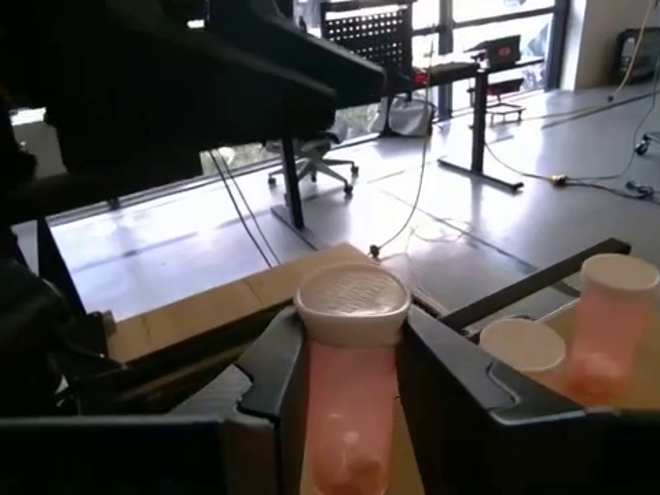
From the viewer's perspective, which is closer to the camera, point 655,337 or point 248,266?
point 655,337

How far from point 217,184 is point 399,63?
6.391 ft

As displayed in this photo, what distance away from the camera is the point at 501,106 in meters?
4.144

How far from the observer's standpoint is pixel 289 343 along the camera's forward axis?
0.083m

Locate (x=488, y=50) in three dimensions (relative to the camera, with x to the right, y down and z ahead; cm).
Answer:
(86.6, -107.7, 246.3)

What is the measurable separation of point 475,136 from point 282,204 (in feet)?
4.499

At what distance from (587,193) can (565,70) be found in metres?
2.680

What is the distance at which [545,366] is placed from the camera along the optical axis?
0.458 ft

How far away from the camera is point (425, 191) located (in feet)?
9.683

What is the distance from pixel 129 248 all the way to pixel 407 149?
227.9cm

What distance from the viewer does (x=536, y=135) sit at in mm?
3675

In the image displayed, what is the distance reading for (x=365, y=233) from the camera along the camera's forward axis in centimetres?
253.9

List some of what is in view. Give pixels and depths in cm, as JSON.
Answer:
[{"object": "reddish-pink bottle", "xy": [348, 407], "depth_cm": 10.6}, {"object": "white cap", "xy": [352, 305], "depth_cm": 9.6}]

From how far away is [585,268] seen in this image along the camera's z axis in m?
0.185

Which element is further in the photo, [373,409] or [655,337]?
[655,337]

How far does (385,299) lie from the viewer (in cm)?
9.8

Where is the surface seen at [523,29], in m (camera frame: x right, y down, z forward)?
(1.882, -2.126, 4.404)

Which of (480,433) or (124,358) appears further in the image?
(124,358)
